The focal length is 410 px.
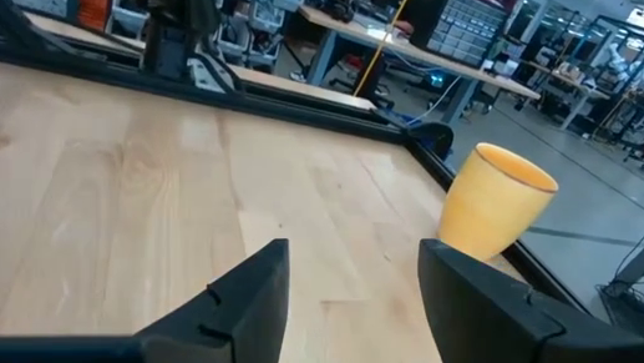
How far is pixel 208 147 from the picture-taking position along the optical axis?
1.370 ft

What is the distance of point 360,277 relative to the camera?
33.3cm

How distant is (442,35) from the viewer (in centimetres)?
229.7

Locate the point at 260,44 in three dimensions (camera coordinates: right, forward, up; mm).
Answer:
(-313, 2064, 701)

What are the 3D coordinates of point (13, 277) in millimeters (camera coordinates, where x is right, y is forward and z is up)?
(-173, 219, -54)

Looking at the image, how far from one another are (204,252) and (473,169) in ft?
0.841

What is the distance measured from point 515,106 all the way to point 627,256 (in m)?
2.922

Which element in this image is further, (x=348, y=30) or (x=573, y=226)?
(x=573, y=226)

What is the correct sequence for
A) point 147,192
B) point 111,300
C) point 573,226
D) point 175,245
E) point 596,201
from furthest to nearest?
point 596,201, point 573,226, point 147,192, point 175,245, point 111,300

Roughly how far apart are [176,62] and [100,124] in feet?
0.431

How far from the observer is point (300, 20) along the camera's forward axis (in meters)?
2.432

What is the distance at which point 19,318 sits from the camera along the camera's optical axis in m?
0.202

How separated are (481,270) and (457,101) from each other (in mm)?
2840

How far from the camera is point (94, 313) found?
0.220m

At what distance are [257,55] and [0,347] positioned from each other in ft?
6.935

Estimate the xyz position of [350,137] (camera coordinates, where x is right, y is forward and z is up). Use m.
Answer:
(0.041, 0.591, 0.063)

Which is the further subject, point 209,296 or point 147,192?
point 147,192

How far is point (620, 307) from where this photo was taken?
82.69 inches

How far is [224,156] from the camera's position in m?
0.415

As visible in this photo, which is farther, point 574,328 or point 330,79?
point 330,79

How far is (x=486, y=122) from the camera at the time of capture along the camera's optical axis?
161.31 inches

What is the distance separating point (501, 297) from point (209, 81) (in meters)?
0.484

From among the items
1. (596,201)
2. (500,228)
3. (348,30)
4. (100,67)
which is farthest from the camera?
(596,201)
